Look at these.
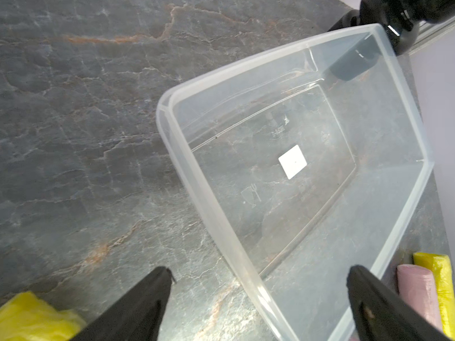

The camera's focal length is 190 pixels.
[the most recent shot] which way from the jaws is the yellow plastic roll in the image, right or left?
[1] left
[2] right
2
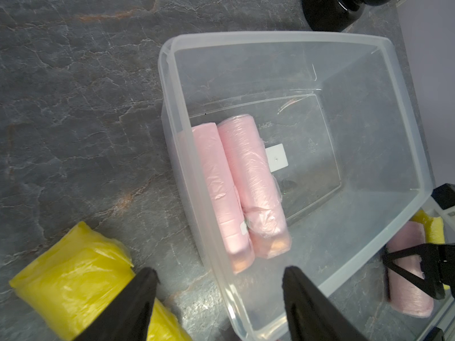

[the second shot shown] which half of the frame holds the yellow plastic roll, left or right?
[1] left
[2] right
1
